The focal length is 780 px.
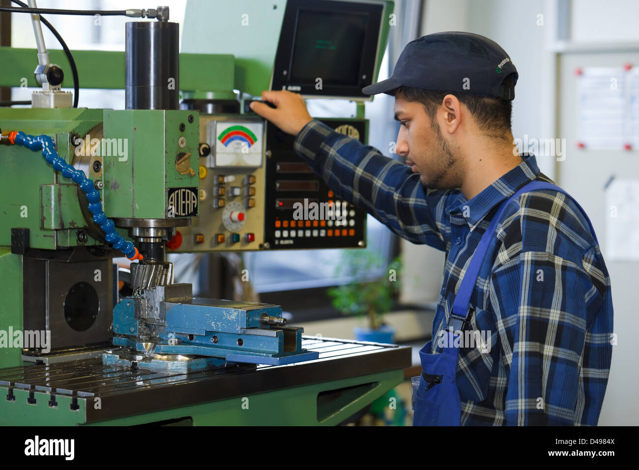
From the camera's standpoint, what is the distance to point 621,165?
3.90m

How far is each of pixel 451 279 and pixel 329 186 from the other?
58cm

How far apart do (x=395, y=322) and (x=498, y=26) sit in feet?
6.36

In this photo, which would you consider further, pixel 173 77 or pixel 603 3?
pixel 603 3

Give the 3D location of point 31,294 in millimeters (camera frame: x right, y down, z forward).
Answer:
(-592, 122, 1610)

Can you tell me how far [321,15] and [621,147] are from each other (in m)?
2.39

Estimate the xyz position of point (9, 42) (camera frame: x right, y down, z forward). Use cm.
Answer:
(-109, -67, 275)

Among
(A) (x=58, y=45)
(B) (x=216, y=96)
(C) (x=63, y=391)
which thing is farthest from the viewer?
(A) (x=58, y=45)

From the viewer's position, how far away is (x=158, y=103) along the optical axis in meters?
1.54

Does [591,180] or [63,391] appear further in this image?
[591,180]

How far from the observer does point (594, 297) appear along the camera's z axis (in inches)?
58.1

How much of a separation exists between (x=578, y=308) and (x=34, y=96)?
3.90 feet

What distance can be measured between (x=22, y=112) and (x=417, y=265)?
12.1 ft

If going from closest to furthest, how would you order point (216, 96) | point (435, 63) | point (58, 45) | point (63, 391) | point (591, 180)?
point (63, 391) → point (435, 63) → point (216, 96) → point (58, 45) → point (591, 180)

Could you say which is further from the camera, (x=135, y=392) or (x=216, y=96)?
(x=216, y=96)

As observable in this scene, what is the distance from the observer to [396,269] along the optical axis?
4.69 metres

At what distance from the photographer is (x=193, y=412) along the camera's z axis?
4.78 feet

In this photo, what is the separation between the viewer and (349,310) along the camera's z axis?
448 centimetres

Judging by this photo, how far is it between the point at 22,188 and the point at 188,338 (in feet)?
1.48

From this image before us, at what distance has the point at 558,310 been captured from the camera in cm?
137

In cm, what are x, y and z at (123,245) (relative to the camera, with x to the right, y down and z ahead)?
(-39, 2, 156)

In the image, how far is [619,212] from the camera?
12.7 ft

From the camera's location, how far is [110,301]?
1.76 meters
